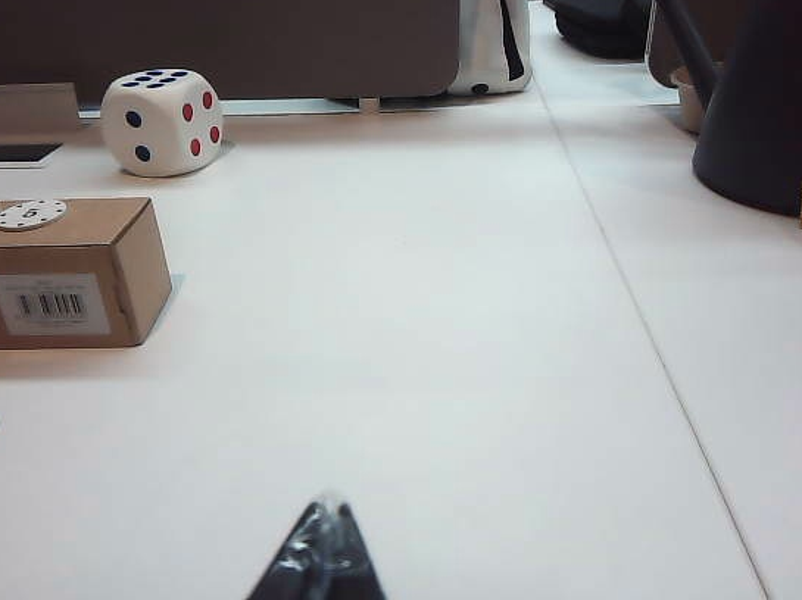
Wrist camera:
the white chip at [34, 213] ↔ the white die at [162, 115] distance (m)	0.216
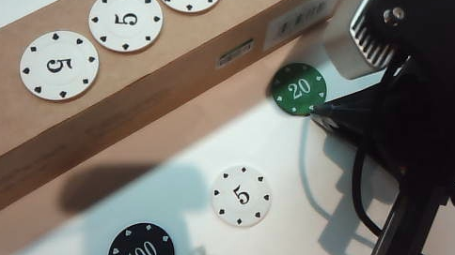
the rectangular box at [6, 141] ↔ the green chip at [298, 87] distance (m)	0.180
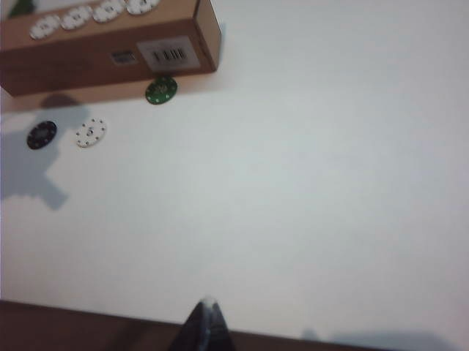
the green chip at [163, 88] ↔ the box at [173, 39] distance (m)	0.058
